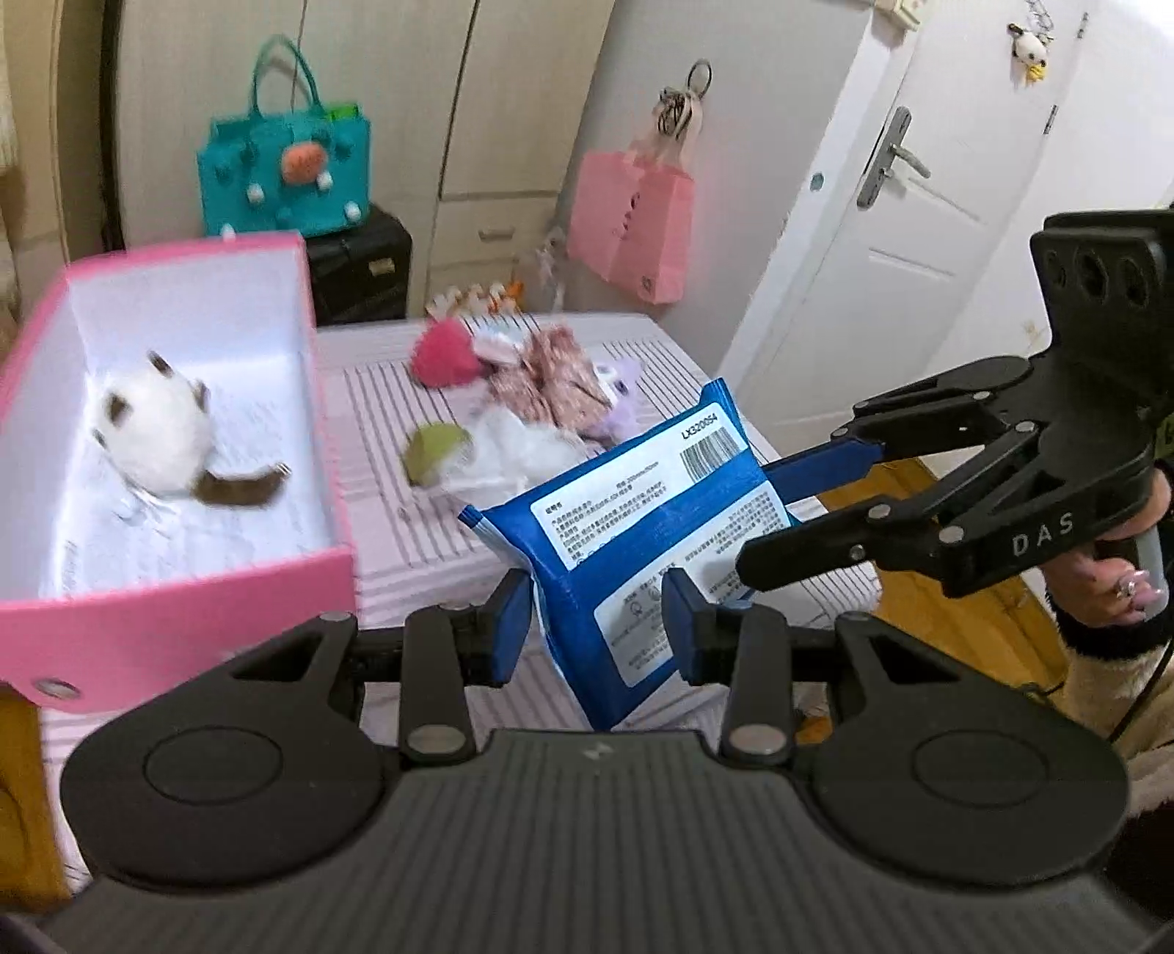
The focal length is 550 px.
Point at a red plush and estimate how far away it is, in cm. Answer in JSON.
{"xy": [442, 359], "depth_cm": 41.0}
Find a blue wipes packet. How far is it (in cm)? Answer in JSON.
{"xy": [679, 494], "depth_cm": 19.1}
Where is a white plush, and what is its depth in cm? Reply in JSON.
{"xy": [161, 442], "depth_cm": 24.7}
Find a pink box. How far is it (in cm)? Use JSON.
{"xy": [140, 601], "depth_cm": 13.7}
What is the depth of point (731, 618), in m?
0.113
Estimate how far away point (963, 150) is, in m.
0.869
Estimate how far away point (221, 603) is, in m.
0.160
